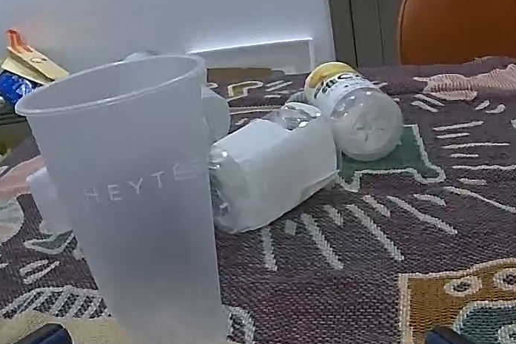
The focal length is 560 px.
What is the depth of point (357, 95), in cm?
45.9
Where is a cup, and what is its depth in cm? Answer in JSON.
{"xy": [117, 131], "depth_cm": 21.6}
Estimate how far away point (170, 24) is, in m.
2.007
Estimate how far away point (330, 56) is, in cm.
192.8
